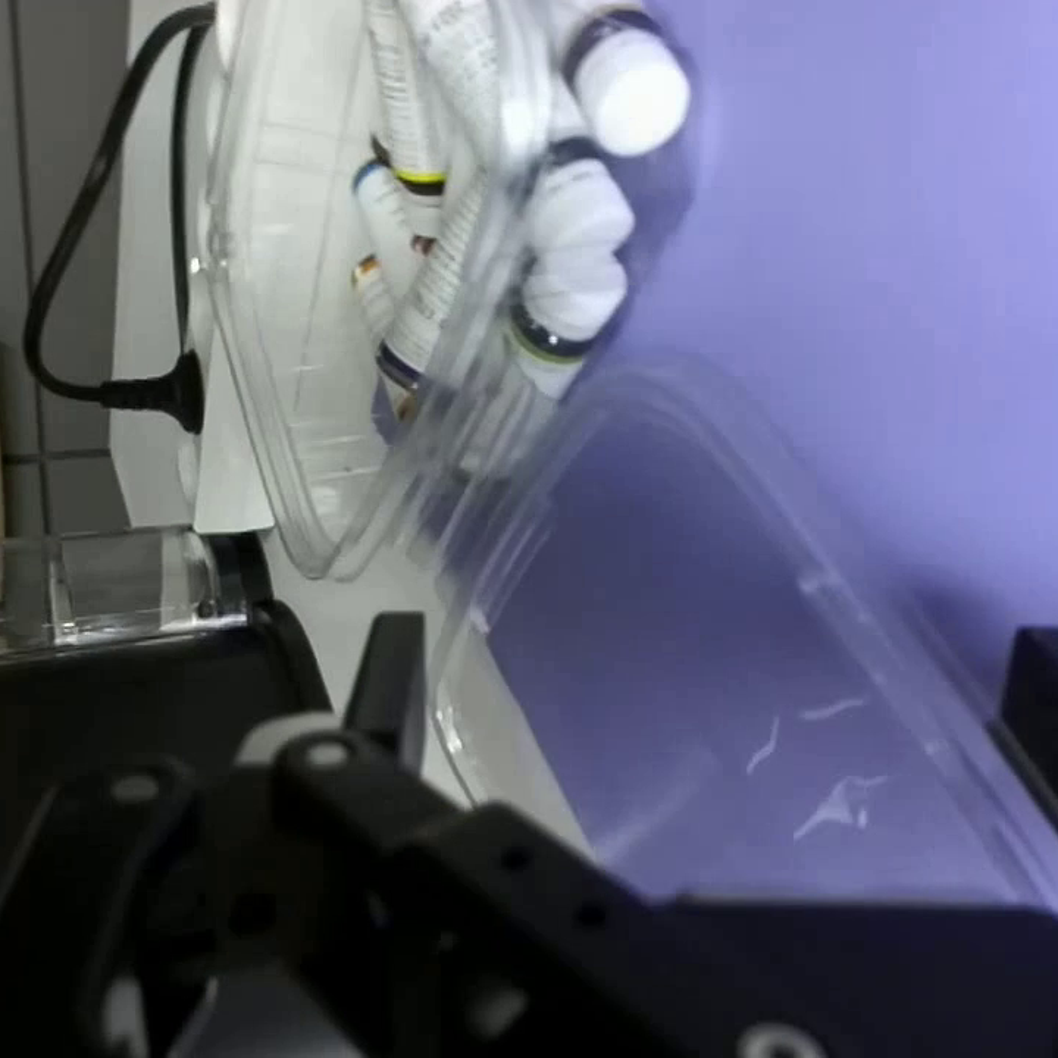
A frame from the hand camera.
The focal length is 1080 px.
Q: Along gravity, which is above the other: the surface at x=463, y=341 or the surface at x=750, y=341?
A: surface at x=463, y=341
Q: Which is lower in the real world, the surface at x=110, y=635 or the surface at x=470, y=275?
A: surface at x=470, y=275
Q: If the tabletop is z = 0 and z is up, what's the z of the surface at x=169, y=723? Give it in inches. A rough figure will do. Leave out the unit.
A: 3
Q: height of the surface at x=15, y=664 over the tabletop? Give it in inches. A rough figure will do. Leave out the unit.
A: 5
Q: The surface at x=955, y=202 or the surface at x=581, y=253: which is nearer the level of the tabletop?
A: surface at x=955, y=202
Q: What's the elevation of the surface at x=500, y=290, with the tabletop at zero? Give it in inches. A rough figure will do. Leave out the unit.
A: 1
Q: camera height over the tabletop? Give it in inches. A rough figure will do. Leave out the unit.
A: 6
